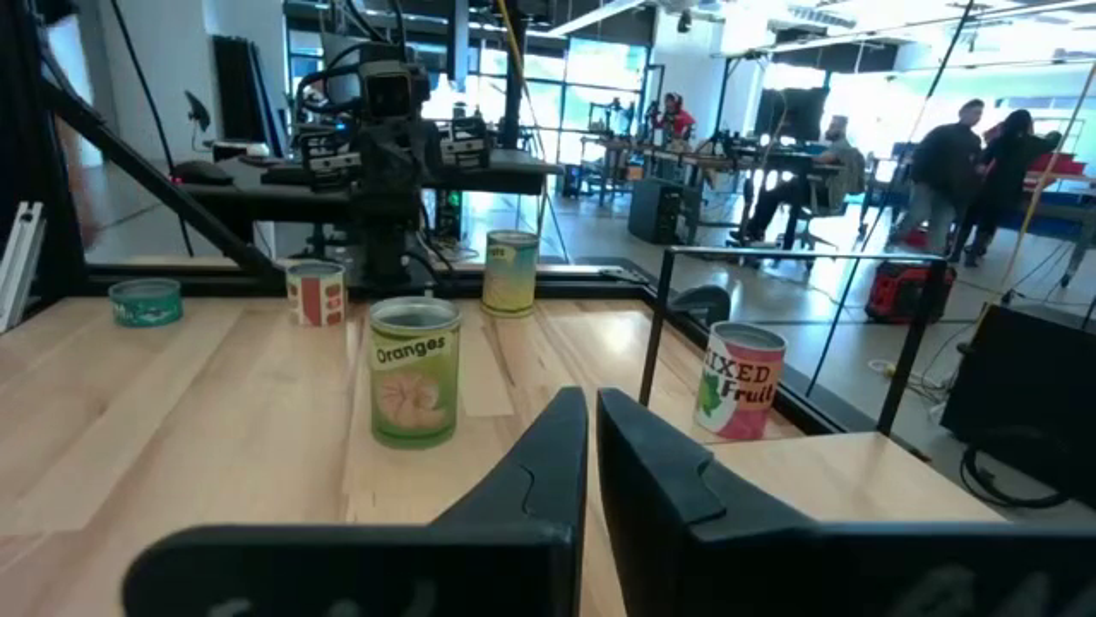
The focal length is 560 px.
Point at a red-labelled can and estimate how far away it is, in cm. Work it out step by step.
Pixel: (314, 276)
Endpoints: (287, 297), (345, 291)
Size in the image = √((345 − 287)² + (297 − 291)²) = 58 px
True size ≈ 6.1 cm
Depth = focal length × true size ÷ size in the image = 560 × 6.1 ÷ 58 = 58.9 cm
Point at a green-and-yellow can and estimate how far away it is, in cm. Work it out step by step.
Pixel: (511, 245)
Endpoints: (486, 272), (535, 276)
Size in the image = √((535 − 486)² + (276 − 272)²) = 49 px
True size ≈ 6.3 cm
Depth = focal length × true size ÷ size in the image = 560 × 6.3 ÷ 49 = 72.0 cm
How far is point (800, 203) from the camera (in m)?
4.335
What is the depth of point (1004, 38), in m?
4.455
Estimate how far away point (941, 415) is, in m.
2.516
